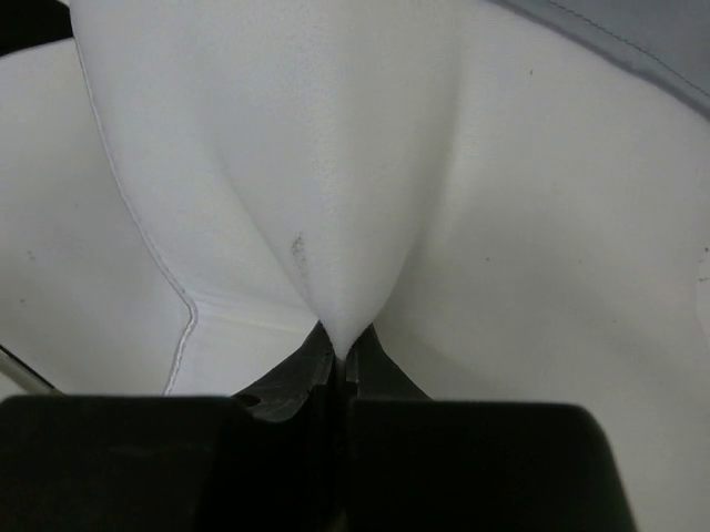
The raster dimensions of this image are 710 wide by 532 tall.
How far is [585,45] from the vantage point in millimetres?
278

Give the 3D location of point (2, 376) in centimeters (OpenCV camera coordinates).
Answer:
(-30.6, 9.6, 36.4)

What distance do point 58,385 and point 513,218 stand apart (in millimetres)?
388

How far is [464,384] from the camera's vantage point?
318 millimetres

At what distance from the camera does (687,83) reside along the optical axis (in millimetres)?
290

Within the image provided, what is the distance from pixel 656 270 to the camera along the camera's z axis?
0.31 metres

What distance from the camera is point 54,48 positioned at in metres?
0.33

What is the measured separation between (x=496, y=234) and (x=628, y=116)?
120mm

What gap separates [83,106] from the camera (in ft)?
1.09

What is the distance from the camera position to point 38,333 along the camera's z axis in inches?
14.11

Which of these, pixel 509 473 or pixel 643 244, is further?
pixel 643 244

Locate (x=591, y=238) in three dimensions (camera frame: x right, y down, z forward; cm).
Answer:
(15.8, -1.7, 30.2)

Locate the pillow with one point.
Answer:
[334,166]

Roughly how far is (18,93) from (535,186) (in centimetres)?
39.8

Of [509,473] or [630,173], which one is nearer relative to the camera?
[509,473]

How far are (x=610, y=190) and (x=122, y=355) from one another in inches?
15.46

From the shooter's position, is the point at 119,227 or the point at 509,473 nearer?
the point at 509,473

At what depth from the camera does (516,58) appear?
27.4cm
